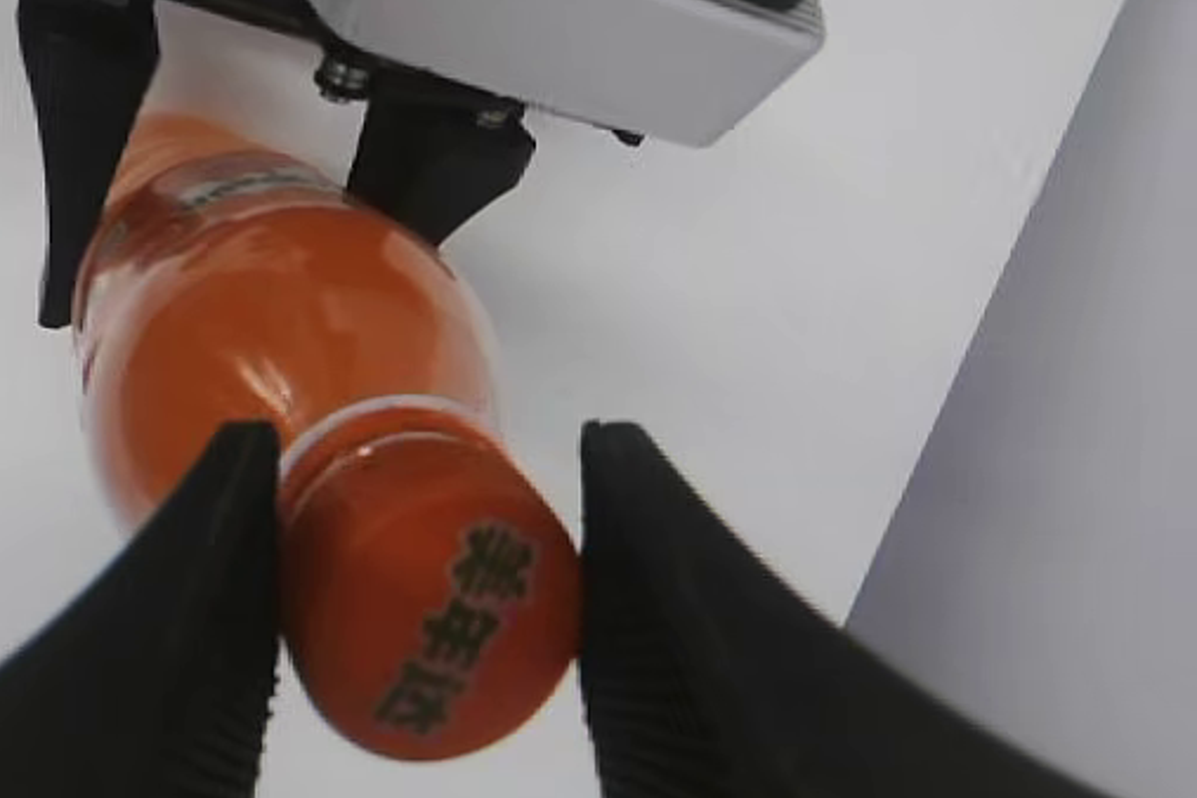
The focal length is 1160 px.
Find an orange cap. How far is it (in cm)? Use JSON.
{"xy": [428, 567], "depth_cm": 10.0}
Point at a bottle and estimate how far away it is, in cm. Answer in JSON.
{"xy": [244, 293], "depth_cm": 14.4}
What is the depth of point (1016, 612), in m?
0.492
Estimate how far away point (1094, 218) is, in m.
0.484
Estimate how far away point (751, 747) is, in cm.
6.7
